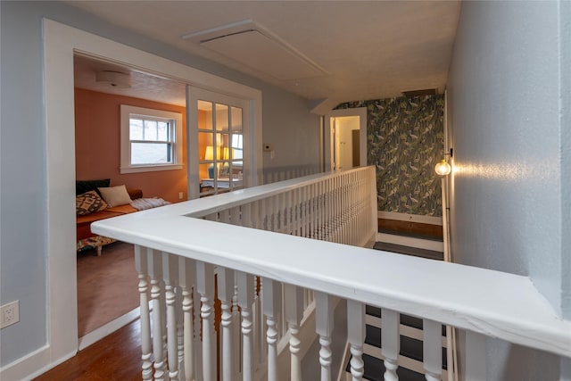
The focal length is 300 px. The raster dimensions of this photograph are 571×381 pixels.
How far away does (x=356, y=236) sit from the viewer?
3.49m

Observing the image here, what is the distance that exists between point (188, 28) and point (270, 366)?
7.56 feet

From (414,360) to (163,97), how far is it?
17.0 ft

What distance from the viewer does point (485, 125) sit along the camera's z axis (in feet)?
3.56

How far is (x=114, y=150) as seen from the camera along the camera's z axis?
4992 mm

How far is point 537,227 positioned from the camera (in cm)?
49

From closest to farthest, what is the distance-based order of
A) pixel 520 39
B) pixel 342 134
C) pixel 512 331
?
pixel 512 331 → pixel 520 39 → pixel 342 134

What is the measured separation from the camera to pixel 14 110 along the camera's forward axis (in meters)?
1.63

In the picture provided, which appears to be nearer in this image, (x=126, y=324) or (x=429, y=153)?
(x=126, y=324)

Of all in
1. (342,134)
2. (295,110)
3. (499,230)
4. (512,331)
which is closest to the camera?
(512,331)

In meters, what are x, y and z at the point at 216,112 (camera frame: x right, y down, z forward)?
(-0.72, -0.81, 3.15)

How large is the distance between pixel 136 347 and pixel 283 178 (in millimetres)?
2824

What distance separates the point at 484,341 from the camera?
483 millimetres

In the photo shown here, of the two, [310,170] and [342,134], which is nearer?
[310,170]

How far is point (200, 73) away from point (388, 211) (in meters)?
4.12

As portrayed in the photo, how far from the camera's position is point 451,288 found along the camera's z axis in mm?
466

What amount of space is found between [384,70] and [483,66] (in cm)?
251

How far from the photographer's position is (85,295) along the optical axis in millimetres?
2670

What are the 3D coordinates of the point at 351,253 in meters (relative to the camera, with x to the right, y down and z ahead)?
(0.14, 0.13, 0.63)

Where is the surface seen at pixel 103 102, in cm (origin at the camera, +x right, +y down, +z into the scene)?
(-290, -140, 479)

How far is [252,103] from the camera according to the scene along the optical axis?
3600mm

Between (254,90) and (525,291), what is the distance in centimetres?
348

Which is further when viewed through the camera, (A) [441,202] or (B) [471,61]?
(A) [441,202]
